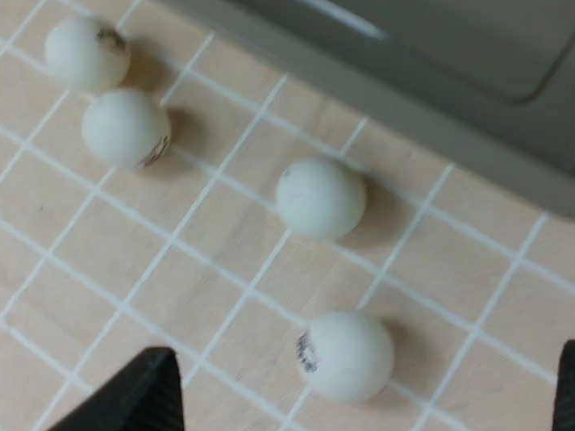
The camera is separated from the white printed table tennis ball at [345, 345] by 29 cm.
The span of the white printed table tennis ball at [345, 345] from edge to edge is 4 cm.
